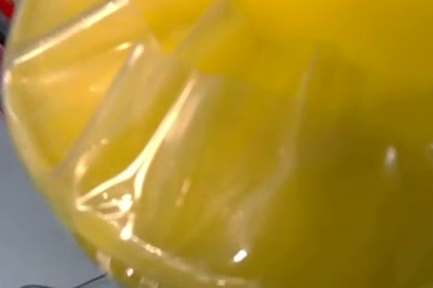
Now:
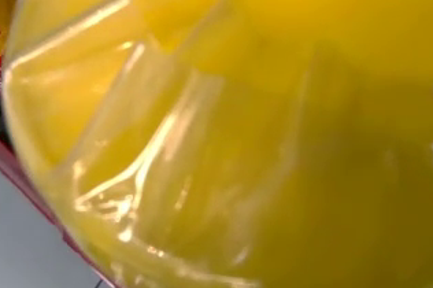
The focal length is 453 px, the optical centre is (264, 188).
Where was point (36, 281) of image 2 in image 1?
[54, 255]
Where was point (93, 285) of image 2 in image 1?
hidden
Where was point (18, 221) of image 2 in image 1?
[39, 195]
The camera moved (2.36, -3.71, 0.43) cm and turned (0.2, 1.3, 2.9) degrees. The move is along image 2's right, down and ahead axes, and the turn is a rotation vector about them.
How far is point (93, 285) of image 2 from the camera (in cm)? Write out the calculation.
Same point in image 1: hidden, so can't triangulate
Estimated depth ~ 124.2 cm
